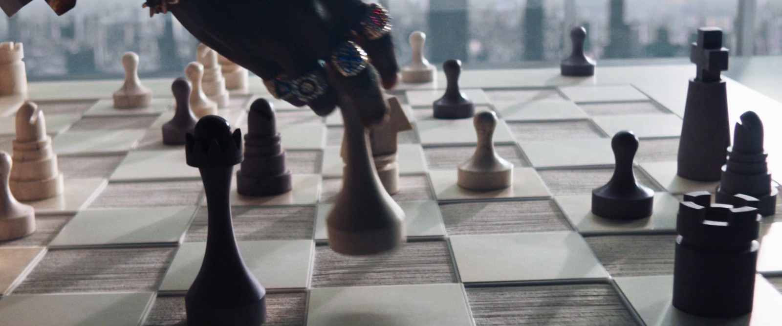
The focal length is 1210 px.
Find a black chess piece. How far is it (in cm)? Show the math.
Location: (706, 112)
Edge pixels: (700, 181), (712, 27)
Size in pixels = √((712 − 700)² + (181 − 27)²) = 154 px
True size ≈ 8.4 cm
Distance = focal length × true size / size in pixels = 1210 × 8.4 / 154 = 66.0 cm
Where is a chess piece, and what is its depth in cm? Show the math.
Location: (362, 199)
Edge pixels: (350, 101), (370, 254)
Size in pixels = √((370 − 350)² + (254 − 101)²) = 154 px
True size ≈ 6.2 cm
Distance = focal length × true size / size in pixels = 1210 × 6.2 / 154 = 48.7 cm
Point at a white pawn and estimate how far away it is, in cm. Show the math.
Location: (485, 160)
Edge pixels: (485, 190), (486, 111)
Size in pixels = √((486 − 485)² + (190 − 111)²) = 79 px
True size ≈ 4.3 cm
Distance = focal length × true size / size in pixels = 1210 × 4.3 / 79 = 65.9 cm
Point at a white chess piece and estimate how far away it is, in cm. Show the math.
Location: (198, 91)
Edge pixels: (191, 62), (205, 115)
Size in pixels = √((205 − 191)² + (115 − 62)²) = 55 px
True size ≈ 3.7 cm
Distance = focal length × true size / size in pixels = 1210 × 3.7 / 55 = 81.4 cm
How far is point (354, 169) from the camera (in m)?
0.486
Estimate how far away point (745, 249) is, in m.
0.491
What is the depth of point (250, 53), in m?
0.434
